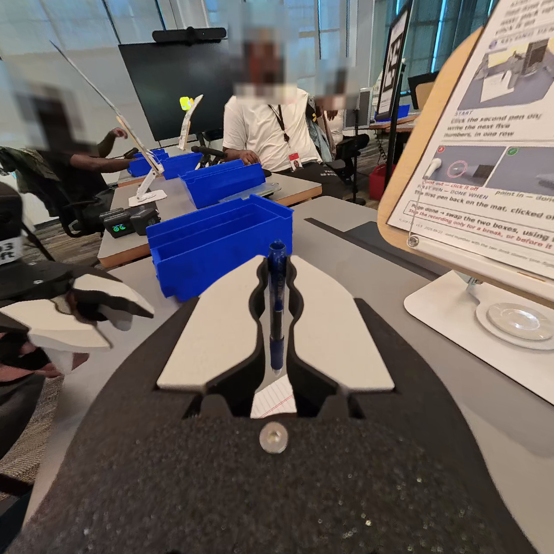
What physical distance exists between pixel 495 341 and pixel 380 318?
31.3cm

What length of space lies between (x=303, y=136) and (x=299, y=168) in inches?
8.81

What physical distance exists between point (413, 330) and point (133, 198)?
132.5cm

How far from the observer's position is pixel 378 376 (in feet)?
0.22

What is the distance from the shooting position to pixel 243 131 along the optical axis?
1283mm

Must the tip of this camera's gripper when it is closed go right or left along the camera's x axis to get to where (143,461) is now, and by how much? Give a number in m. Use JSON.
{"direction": "left", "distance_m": 0.026}

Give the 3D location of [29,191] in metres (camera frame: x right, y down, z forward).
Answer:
(-1.861, -0.643, 1.746)

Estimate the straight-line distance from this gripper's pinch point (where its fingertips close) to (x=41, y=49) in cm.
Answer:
546.1

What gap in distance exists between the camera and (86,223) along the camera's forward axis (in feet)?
5.98

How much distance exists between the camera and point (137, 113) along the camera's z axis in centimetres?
387.2

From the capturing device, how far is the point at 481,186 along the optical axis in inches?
8.89

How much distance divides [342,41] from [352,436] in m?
6.92

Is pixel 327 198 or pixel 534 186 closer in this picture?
pixel 534 186

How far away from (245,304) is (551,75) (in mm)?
317

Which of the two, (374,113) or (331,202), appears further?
(374,113)

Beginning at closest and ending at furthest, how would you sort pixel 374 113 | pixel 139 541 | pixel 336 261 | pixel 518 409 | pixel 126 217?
pixel 139 541 → pixel 518 409 → pixel 336 261 → pixel 126 217 → pixel 374 113

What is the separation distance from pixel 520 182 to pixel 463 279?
0.17 metres

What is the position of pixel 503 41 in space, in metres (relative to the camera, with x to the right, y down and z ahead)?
(0.215, -0.224, 0.221)

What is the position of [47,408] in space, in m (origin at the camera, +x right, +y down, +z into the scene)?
(-1.122, 0.642, 1.135)

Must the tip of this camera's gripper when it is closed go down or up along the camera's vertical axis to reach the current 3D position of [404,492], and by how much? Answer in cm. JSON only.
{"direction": "down", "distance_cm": 4.9}

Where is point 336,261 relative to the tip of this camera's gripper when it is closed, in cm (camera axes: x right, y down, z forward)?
(12.6, -2.3, 34.5)

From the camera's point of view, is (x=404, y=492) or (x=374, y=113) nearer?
(x=404, y=492)

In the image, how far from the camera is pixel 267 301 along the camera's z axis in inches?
16.42

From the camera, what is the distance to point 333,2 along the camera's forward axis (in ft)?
14.52

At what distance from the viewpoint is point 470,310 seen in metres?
0.33

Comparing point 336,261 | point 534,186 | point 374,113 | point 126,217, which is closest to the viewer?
point 534,186

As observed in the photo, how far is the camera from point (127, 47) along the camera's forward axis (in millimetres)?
2699
